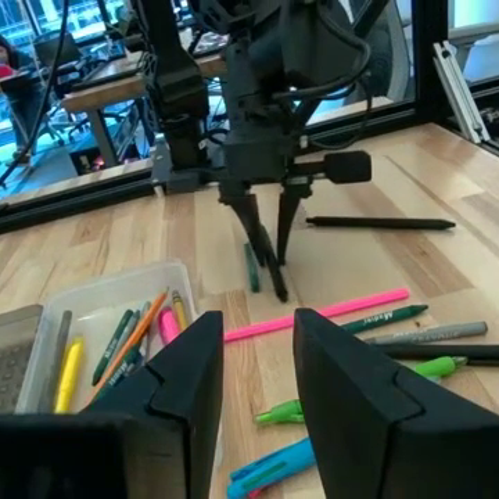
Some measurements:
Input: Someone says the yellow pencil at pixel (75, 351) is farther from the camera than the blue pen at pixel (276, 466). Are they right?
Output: yes
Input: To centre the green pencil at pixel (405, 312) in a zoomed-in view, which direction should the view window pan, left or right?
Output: right
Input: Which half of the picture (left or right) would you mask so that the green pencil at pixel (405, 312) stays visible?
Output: left
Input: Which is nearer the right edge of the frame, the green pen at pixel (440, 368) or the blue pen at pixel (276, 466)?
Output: the green pen
